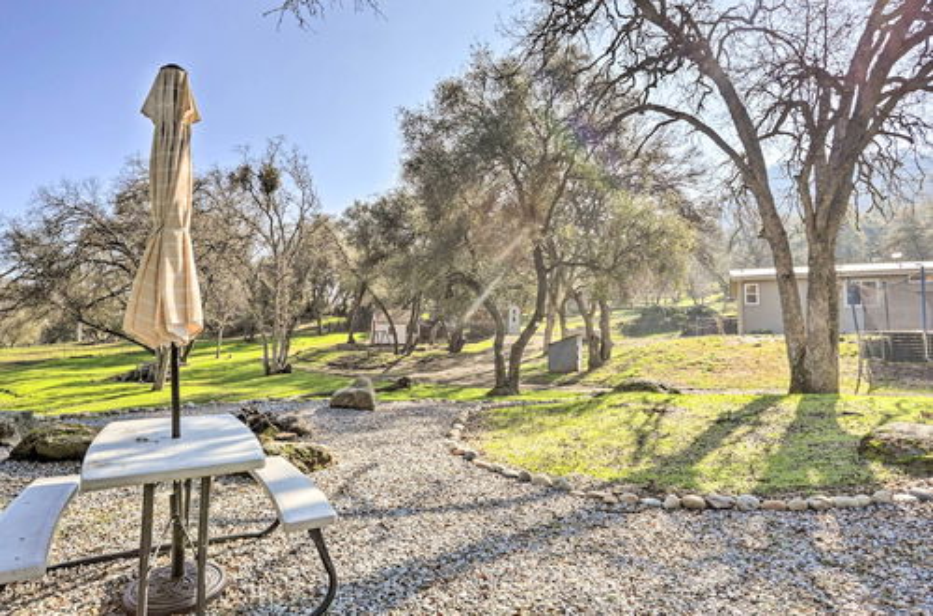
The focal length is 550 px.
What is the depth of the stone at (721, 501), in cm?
474.2
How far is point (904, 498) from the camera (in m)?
4.633
